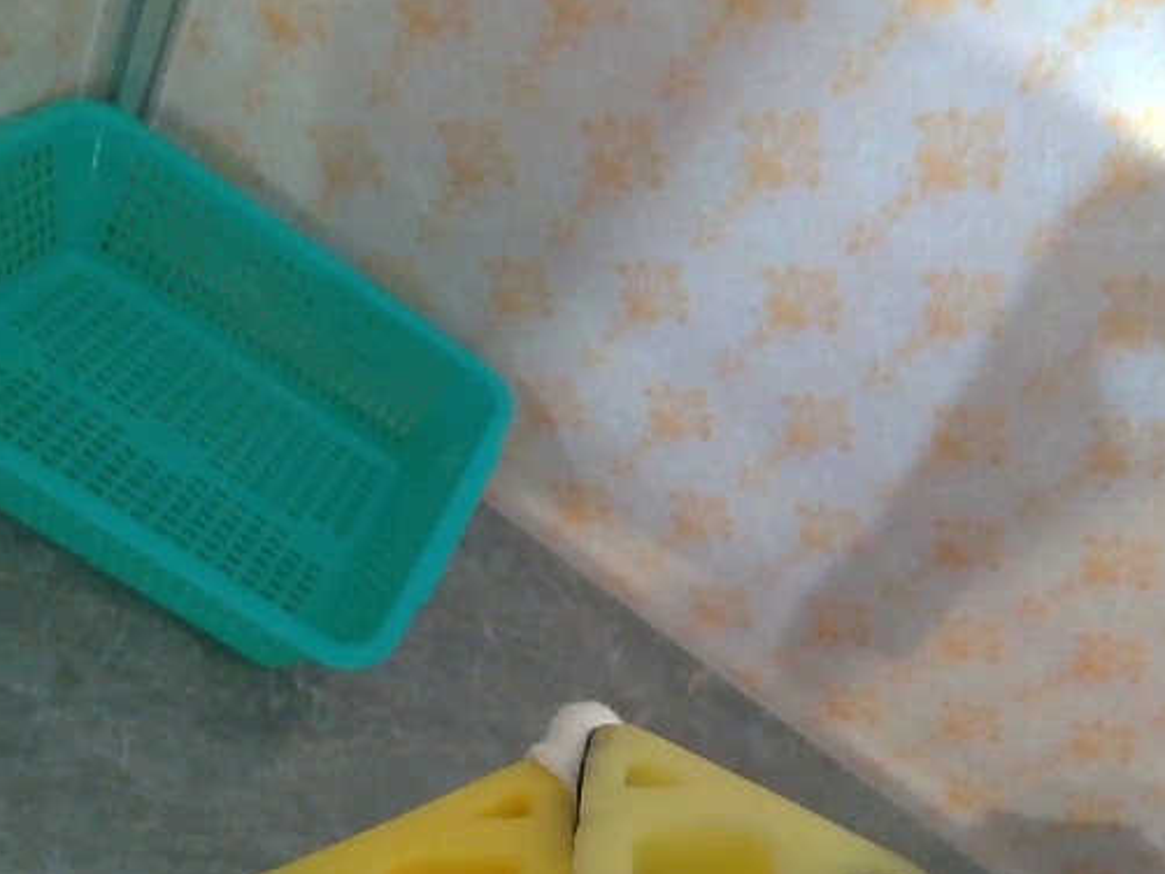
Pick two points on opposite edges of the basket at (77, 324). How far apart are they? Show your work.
Real span ≈ 24.7 cm
Edges: (47, 536), (252, 203)
Span in pixels = √((252 − 47)² + (536 − 203)²) = 391 px
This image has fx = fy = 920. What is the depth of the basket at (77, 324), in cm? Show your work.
Distance = focal length × real span / span in pixels = 920 × 24.7 / 391 = 58.1 cm
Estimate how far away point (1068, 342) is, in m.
0.53
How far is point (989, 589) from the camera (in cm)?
65.4
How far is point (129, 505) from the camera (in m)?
0.56
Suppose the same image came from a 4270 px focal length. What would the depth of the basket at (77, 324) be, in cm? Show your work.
Distance = focal length × real span / span in pixels = 4270 × 24.7 / 391 = 269.7 cm
